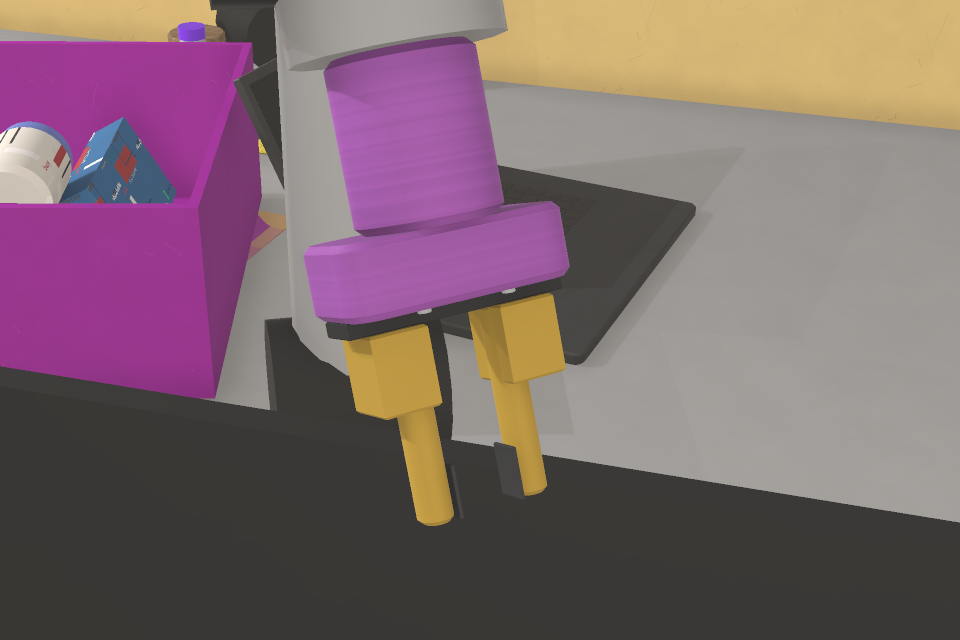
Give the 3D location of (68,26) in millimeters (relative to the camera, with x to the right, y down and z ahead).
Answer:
(-585, -417, 1900)

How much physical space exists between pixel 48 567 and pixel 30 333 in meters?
0.261

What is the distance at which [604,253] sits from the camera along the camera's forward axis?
131.1 cm

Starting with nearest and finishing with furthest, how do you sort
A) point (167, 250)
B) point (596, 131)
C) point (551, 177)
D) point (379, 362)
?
point (379, 362)
point (167, 250)
point (551, 177)
point (596, 131)

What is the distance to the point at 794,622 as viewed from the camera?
28.49 inches

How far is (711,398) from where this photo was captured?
3.632 ft

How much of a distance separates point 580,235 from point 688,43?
0.465m

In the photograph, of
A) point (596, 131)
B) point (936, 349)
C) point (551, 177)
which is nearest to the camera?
point (936, 349)

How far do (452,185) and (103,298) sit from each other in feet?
2.112

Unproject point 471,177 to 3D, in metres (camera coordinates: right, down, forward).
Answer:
(-0.003, -0.050, 0.465)

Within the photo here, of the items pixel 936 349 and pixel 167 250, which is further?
pixel 936 349

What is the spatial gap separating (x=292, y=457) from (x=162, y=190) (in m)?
0.672

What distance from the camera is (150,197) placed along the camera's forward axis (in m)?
1.319

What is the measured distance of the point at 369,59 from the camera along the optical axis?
454 millimetres

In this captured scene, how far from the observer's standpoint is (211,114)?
54.31 inches

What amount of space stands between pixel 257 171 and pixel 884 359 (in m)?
0.656

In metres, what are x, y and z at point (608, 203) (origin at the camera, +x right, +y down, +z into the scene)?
(0.136, -0.123, 1.414)

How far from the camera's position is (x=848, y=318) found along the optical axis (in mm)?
1231

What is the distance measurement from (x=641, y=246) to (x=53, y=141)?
0.563 m

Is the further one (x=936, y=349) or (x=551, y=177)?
(x=551, y=177)

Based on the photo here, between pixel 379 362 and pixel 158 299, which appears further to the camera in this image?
pixel 158 299

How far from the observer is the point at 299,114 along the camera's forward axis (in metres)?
0.783

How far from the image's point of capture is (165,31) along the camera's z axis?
186.5cm
